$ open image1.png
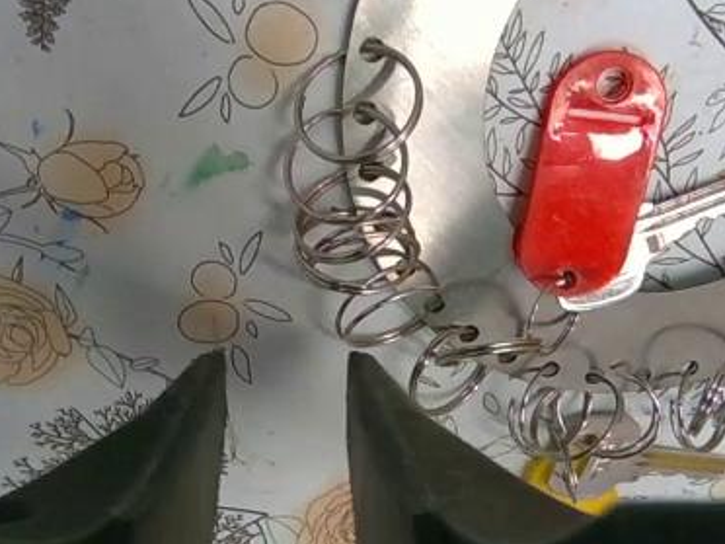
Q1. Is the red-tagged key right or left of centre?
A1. right

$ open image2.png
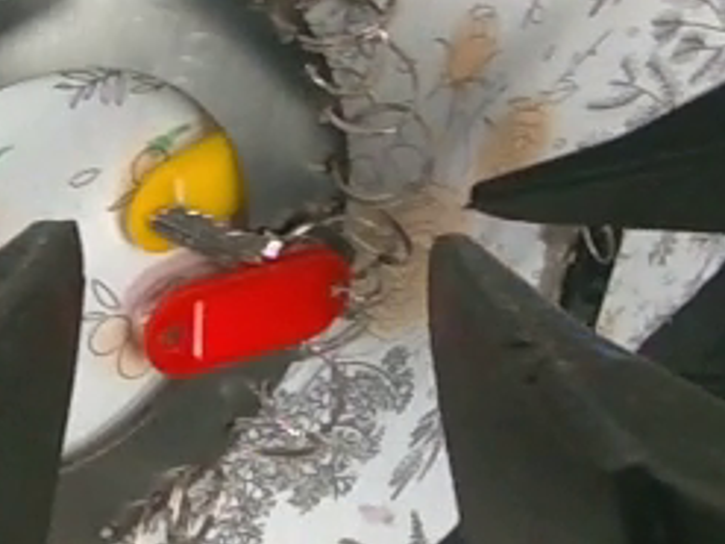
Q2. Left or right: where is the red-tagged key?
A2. left

